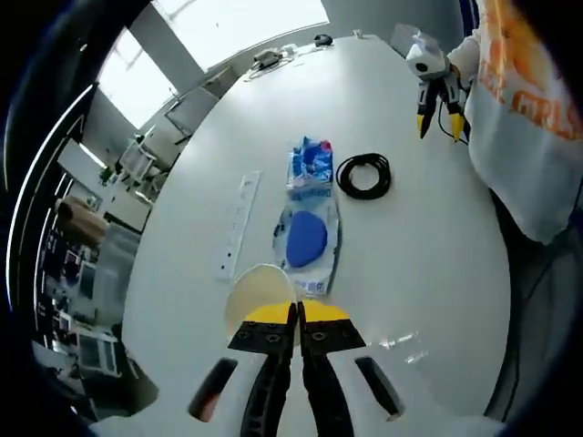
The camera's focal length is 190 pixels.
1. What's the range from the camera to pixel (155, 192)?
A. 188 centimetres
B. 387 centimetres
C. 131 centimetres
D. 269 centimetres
D
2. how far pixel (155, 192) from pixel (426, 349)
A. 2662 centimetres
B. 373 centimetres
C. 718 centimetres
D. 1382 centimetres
B
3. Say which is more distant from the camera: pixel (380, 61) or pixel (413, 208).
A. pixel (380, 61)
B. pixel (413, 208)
A
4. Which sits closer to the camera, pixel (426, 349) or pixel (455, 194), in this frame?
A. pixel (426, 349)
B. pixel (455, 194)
A
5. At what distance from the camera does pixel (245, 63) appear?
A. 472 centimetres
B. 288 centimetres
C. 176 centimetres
C
